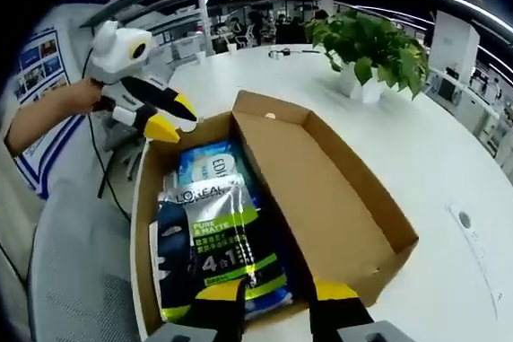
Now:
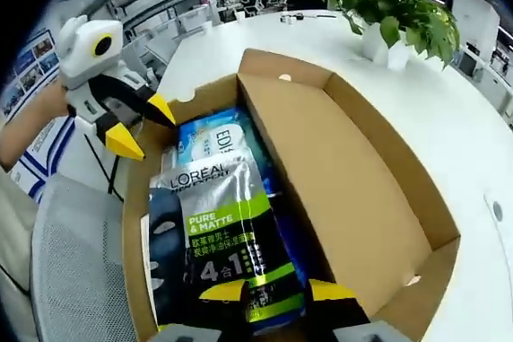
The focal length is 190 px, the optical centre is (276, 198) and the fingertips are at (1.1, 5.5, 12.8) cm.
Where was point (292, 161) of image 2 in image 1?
[275, 183]
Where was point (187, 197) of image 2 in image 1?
[191, 208]
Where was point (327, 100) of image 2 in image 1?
[305, 135]
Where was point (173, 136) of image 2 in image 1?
[174, 162]
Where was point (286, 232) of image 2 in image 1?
[270, 235]
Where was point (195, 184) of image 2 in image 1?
[197, 200]
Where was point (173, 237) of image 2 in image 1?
[179, 238]
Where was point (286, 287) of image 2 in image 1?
[270, 272]
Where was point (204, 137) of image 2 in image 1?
[202, 164]
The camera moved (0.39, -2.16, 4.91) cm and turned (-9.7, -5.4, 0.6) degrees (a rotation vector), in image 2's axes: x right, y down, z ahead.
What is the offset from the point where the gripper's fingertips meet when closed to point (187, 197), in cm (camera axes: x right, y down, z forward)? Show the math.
Match in image 1: (191, 208)
Lens distortion: small
Corrected for the turn = (191, 208) rotated by (9.7, 5.4, -0.6) degrees = (211, 177)
Shift in x = 211 − 187 = 24 px
Pixels from centre = 211 − 276 = -65 px
Depth = (focal length × move right − pixels from centre × move ahead) ÷ shift = (190 × 0.39 − (-65) × 4.91) ÷ 24 = (74.1 − (-319.15)) ÷ 24 = 393.25 ÷ 24 = 16.4 cm
Right of the camera ≈ -8.3 cm
Down from the camera ≈ -0.2 cm
Offset = (right, down, depth) − fingertips = (-8.3, -0.2, 16.4) − (1.1, 5.5, 12.8) = (-9.4, -5.7, 3.6) cm
Between the fingers? no
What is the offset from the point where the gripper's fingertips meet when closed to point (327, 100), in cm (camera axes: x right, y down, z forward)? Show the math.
Match in image 1: (305, 135)
Lens distortion: too large to triangulate
Depth ≈ 25.0 cm
Right of the camera ≈ 7.7 cm
Down from the camera ≈ -14.7 cm
Offset = (right, down, depth) − fingertips = (7.7, -14.7, 25.0) − (1.1, 5.5, 12.8) = (6.6, -20.2, 12.2) cm
Between the fingers? no
